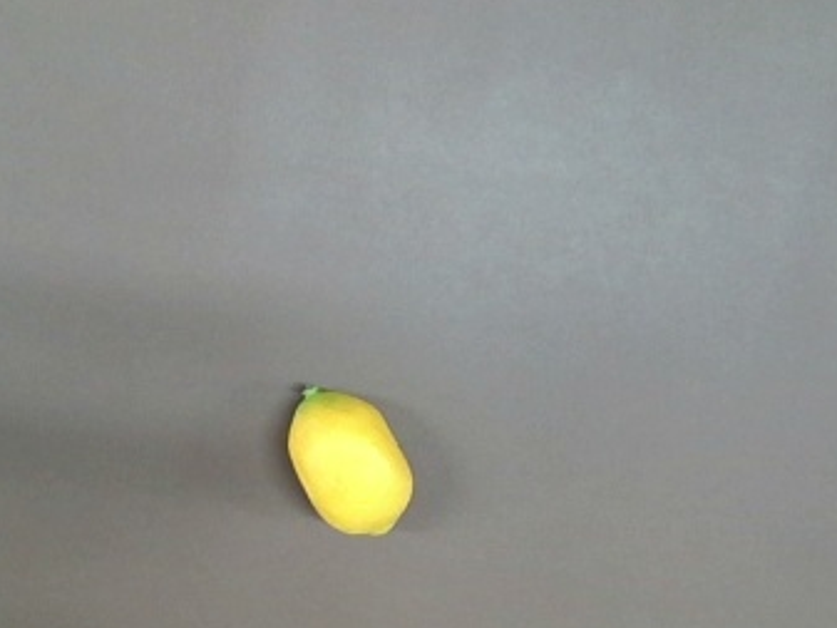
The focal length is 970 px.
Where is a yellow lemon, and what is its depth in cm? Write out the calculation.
Pixel: (353, 472)
Edge pixels: (311, 387), (383, 531)
Apparent span = sqrt((383 - 311)^2 + (531 - 387)^2) = 161 px
True span: about 9.1 cm
Distance from the camera = focal length * true span / apparent span = 970 * 9.1 / 161 = 54.8 cm
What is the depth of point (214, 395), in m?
0.57
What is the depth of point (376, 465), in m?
0.53
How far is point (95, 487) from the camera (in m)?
0.58
